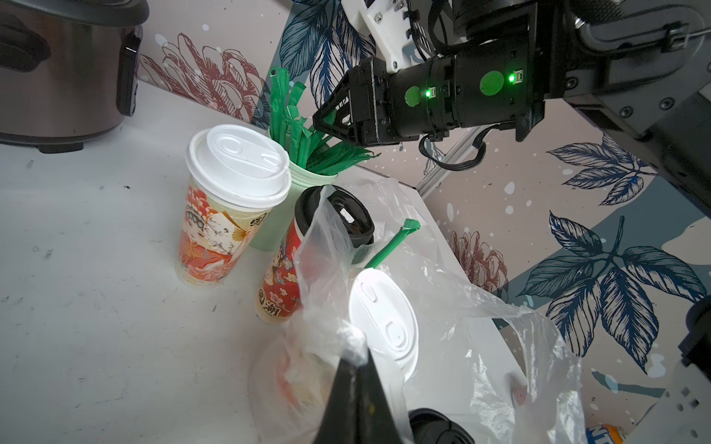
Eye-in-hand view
**Depth estimate for the point at [186, 225], please.
A: 77.7cm
B: 24.2cm
C: 43.3cm**
B

**Compared with the point at [248, 104], is the point at [582, 20] closer to the camera?
A: Yes
B: No**
A

**Using depth, how far is the point at [248, 104] from the point at [186, 225]?
A: 44.6cm
B: 23.5cm**
A

**distance from camera to the point at [278, 180]?
A: 37.5cm
B: 22.3cm**
B

